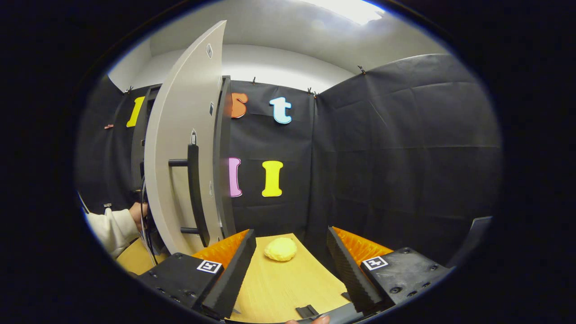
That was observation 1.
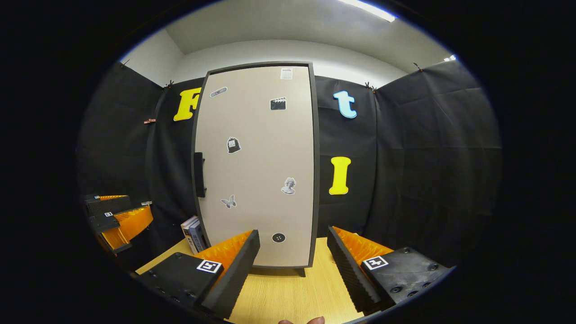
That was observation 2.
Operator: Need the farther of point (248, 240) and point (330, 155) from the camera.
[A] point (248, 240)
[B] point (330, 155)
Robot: [B]
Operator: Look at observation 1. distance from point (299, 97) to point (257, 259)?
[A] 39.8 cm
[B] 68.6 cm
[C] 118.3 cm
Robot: [C]
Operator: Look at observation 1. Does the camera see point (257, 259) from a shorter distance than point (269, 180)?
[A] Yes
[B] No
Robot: [A]
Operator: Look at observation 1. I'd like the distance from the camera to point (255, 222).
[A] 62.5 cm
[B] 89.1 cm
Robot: [B]
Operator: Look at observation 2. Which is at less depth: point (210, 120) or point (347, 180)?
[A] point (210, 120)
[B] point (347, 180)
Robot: [A]
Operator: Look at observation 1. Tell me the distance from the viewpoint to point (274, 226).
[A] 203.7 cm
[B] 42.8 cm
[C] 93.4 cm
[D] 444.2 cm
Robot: [C]
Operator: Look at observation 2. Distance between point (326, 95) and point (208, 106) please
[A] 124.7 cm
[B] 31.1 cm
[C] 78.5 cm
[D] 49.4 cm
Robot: [C]
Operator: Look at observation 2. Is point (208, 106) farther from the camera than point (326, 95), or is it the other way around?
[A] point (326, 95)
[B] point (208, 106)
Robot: [A]
